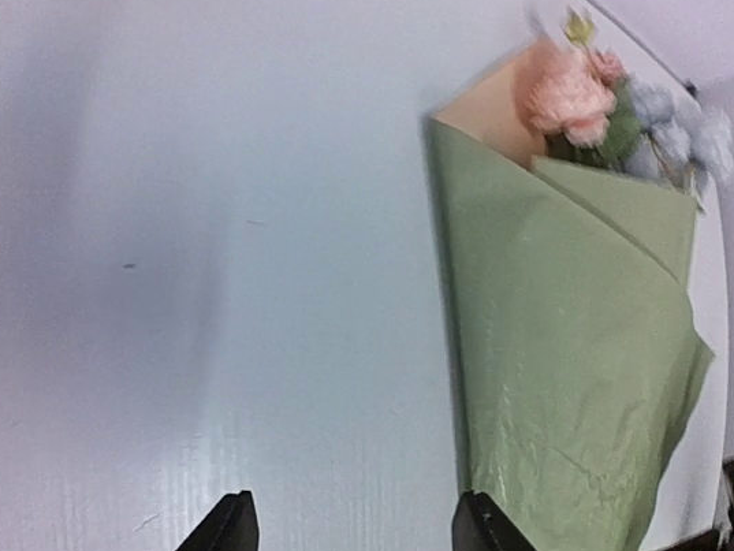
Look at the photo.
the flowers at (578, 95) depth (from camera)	0.302 m
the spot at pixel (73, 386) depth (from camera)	0.170 m
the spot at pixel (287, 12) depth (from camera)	0.242 m
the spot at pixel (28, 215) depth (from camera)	0.166 m
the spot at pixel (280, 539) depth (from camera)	0.207 m
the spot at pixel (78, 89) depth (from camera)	0.181 m
